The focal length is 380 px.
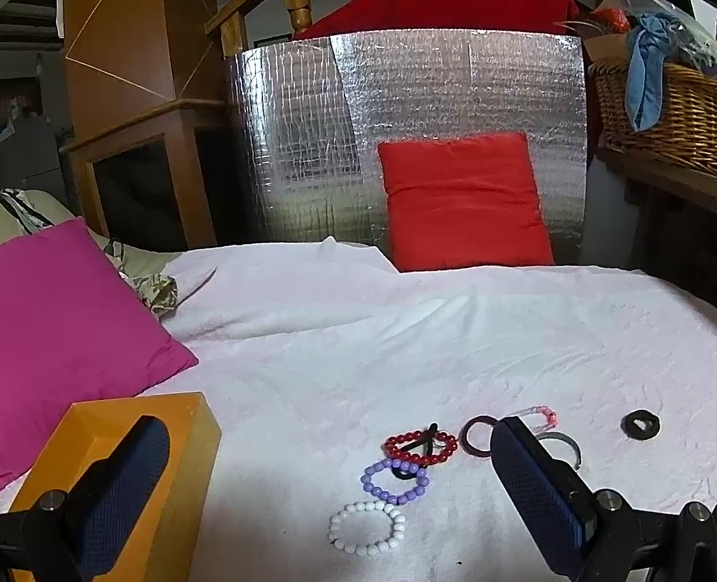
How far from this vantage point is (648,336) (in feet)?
1.509

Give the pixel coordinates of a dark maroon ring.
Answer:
(478, 435)

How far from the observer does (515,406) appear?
38.2cm

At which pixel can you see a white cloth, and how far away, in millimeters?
(388, 332), 563 millimeters

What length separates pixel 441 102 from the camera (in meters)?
0.909

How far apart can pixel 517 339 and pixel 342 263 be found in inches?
13.58

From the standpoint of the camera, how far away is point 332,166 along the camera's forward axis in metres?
1.023

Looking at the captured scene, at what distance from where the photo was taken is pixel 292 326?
2.011 feet

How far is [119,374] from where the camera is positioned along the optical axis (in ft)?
1.458

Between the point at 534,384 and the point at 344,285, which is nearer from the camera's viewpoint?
the point at 534,384

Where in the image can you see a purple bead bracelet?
[394, 480]

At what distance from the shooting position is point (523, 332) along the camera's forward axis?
518mm

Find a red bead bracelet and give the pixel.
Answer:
(421,446)

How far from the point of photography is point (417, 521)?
0.908 feet

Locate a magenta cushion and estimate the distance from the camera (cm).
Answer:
(39, 338), 37.7 cm

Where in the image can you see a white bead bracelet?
(366, 525)

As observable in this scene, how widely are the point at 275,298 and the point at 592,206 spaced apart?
3.164ft

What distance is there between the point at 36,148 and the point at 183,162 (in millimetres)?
3772

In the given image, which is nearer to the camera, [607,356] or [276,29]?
[607,356]

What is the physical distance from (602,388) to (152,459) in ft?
1.534

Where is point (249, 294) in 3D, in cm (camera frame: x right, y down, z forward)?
(-19.2, 0.6, 65.2)

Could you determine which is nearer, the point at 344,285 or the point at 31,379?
the point at 31,379

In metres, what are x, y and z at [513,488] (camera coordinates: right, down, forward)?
(0.045, 0.054, 0.089)
